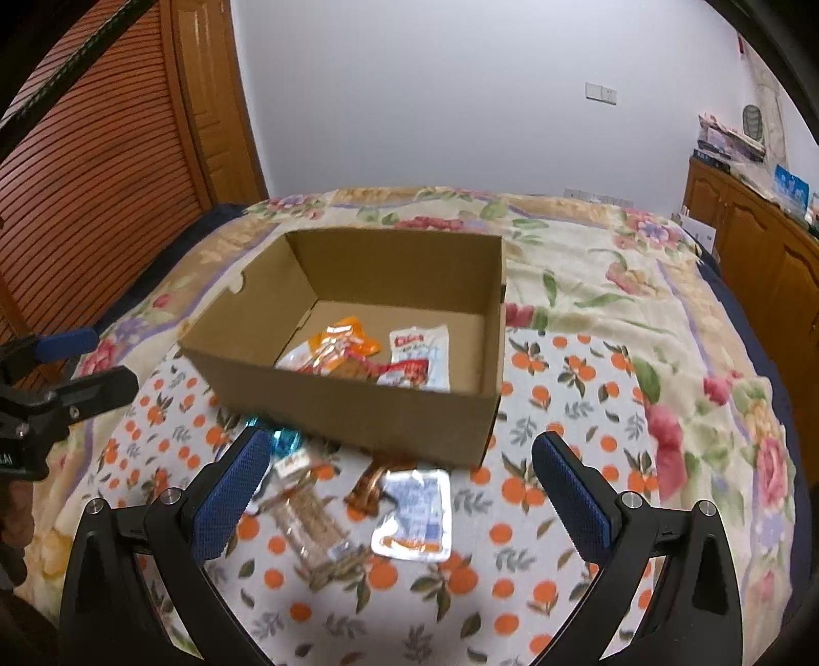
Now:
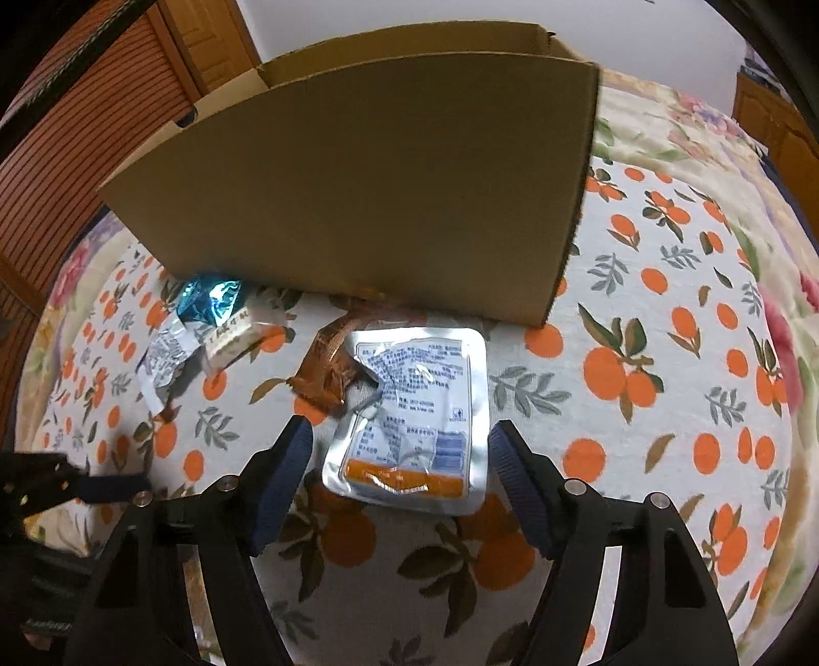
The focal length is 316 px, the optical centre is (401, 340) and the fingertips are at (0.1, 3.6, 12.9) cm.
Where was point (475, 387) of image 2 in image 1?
[443, 501]
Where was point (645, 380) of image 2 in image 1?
[538, 492]
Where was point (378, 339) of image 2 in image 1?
[395, 479]
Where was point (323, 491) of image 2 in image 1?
[370, 553]
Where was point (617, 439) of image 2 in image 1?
[519, 523]
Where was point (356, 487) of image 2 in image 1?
[389, 549]
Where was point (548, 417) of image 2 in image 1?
[481, 514]
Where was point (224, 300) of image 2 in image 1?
[285, 442]
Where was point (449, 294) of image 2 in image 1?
[429, 453]
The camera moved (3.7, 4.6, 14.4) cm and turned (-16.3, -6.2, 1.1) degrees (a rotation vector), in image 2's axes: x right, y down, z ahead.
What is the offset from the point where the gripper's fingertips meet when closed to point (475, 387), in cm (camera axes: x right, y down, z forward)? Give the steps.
Match in image 1: (443, 501)
Lens distortion: too large to triangulate
Depth by eye ≈ 13.9 cm
Right of the camera = (x - centre x) * depth / focal length = (475 - 401) * 13.9 / 316 = 3.3 cm
Down from the camera = (y - centre y) * depth / focal length = (387 - 340) * 13.9 / 316 = 2.1 cm
From the fingertips = (right, down, depth) - fingertips = (3.3, 2.1, 13.9) - (0.1, 3.6, 12.9) = (3.2, -1.5, 1.0) cm
Would closing now pinch that exact spot? maybe
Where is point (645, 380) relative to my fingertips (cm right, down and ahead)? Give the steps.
Match in image 1: (538, 492)
Lens distortion: too large to triangulate
Depth by eye ≈ 12.3 cm
Right of the camera ≈ 12.4 cm
Down from the camera ≈ 2.0 cm
From the fingertips = (right, down, depth) - fingertips = (12.4, 2.0, 12.3) - (0.1, 3.6, 12.9) = (12.3, -1.6, -0.6) cm
Would closing now pinch that exact spot? no
